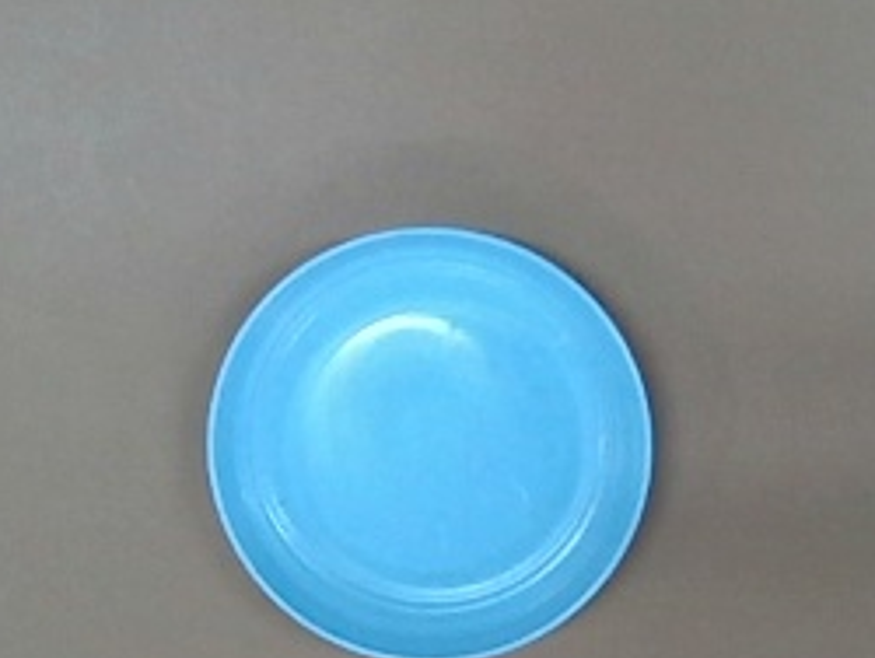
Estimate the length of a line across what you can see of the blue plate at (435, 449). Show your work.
Real span: about 20.0 cm
Opposite edges: (208, 446), (652, 446)
Span in pixels = 652 - 208 = 444 px
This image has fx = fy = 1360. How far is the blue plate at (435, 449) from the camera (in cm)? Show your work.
Depth = focal length * real span / span in pixels = 1360 * 20.0 / 444 = 61.3 cm
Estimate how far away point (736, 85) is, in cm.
61.7
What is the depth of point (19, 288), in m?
0.628
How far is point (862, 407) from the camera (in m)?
0.630
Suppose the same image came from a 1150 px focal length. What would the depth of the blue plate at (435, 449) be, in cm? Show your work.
Depth = focal length * real span / span in pixels = 1150 * 20.0 / 444 = 51.8 cm
